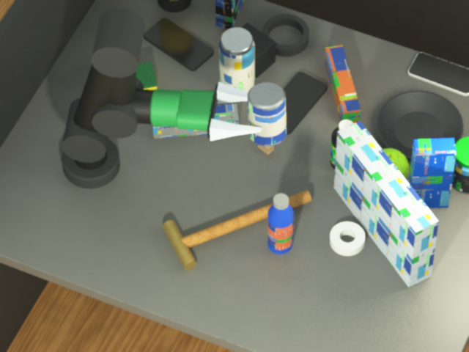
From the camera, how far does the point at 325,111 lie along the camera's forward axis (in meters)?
4.124

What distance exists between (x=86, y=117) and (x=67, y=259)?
0.288 m

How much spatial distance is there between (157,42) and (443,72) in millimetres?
617

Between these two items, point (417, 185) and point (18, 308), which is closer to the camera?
point (417, 185)

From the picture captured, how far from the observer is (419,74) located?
4170 millimetres

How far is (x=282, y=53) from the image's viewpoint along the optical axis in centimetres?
420.4

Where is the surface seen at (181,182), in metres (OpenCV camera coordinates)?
(-0.109, 0.014, 4.017)

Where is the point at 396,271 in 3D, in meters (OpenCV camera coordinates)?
(0.321, 0.189, 3.885)

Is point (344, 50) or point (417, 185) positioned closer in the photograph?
point (417, 185)

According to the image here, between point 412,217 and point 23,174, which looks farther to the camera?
point 23,174

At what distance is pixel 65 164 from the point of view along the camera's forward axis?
4.003 meters

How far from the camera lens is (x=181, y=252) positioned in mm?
3886

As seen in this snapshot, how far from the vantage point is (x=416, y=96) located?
162.22 inches

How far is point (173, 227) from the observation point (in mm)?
3919

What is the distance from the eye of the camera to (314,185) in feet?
13.156

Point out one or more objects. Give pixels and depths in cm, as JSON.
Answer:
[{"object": "phone", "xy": [179, 44], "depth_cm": 422.3}, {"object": "box", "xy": [342, 83], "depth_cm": 410.8}]

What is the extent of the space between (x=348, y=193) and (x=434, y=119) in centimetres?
29.2

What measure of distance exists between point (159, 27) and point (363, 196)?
66.8 cm
